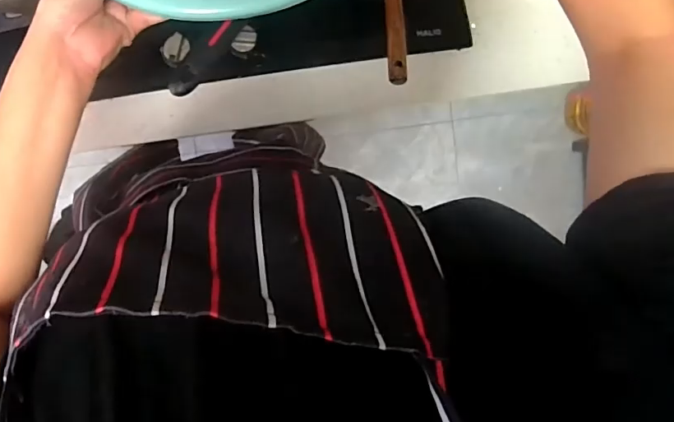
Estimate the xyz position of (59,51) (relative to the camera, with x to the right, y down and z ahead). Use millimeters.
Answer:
(-182, -104, 286)

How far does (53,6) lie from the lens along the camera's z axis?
276mm

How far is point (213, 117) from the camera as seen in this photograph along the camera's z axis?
698 millimetres

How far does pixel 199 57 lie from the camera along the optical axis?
482mm

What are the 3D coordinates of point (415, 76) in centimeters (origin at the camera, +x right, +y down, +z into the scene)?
(11.9, -19.0, 71.6)

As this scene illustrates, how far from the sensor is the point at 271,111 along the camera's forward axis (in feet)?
2.335

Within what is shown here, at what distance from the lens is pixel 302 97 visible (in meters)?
0.707

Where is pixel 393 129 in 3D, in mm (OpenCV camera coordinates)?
(165, -229, 1434)

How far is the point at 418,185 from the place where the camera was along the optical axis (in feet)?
5.165

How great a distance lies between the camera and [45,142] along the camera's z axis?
300 millimetres

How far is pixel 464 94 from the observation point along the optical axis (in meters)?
0.748

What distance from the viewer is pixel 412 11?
0.707 meters
